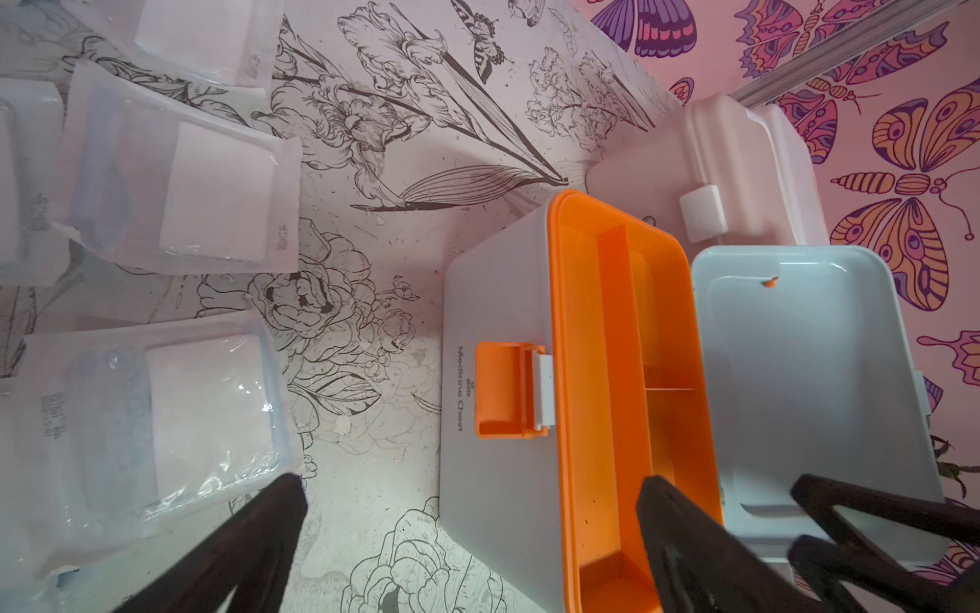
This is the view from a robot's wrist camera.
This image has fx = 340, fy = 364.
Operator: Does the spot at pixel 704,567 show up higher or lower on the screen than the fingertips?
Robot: In the shot, the spot at pixel 704,567 appears lower than the fingertips.
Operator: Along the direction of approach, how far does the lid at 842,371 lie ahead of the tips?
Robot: About 16.2 centimeters.
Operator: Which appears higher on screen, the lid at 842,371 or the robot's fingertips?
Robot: In the shot, the lid at 842,371 appears higher than the robot's fingertips.
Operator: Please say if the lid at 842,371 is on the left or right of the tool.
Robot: The answer is right.
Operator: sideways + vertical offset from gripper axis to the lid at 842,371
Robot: The sideways and vertical offset from the gripper's axis to the lid at 842,371 is 30.2 centimeters to the right and 8.6 centimeters down.
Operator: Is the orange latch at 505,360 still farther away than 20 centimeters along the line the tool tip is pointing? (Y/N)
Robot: N
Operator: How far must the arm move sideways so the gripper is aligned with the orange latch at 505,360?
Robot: 1.6 centimeters to the right to line up with the orange latch at 505,360.
